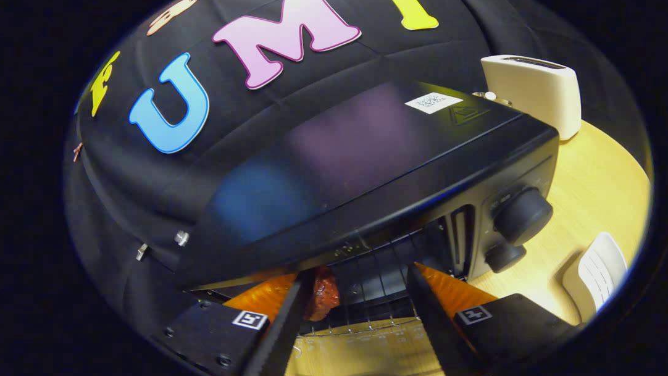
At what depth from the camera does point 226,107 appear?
17.97 inches

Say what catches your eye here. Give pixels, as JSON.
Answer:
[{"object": "black toaster oven", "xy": [381, 162]}, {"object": "food", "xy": [323, 295]}, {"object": "wire rack", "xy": [381, 284]}]

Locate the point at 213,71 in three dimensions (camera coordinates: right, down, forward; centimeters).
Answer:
(-34.5, -36.0, 38.7)

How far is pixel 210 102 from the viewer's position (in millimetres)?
436

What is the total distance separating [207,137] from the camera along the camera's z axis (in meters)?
0.489

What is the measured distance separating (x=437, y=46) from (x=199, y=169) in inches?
33.31

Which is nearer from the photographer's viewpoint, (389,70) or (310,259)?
(310,259)

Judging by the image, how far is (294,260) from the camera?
7.6 cm

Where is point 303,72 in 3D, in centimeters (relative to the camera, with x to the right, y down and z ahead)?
(-8.8, -34.1, 44.0)

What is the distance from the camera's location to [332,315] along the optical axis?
0.703 feet

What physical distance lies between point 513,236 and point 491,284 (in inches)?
5.62

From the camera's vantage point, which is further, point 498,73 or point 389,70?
point 389,70

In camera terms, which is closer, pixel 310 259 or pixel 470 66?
pixel 310 259

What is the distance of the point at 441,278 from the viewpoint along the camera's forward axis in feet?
0.337

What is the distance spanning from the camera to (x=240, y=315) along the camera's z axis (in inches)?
2.58

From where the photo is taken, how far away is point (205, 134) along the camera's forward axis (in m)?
0.482

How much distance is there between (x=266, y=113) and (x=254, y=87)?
0.300 ft

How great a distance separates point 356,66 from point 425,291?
1.832ft
